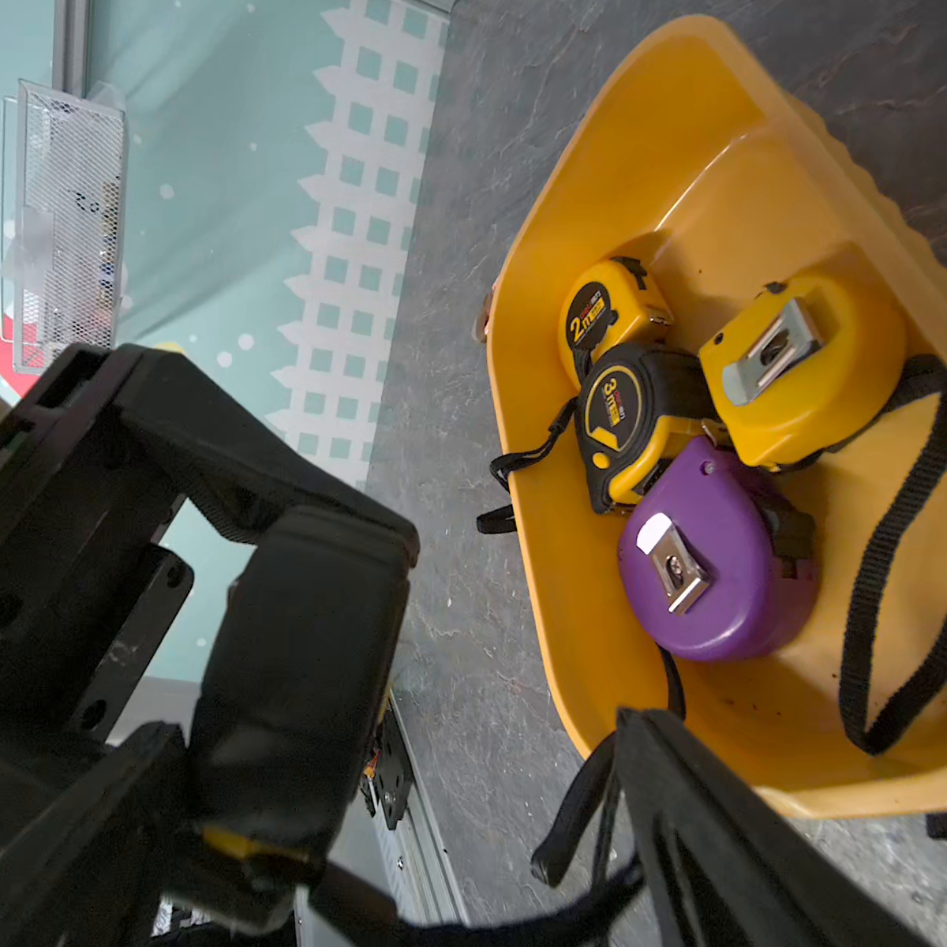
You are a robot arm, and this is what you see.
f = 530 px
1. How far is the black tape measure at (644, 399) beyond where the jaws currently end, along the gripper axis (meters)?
roughly 0.154 m
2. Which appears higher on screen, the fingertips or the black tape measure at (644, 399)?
the black tape measure at (644, 399)
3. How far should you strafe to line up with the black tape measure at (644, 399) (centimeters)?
10.2 cm right
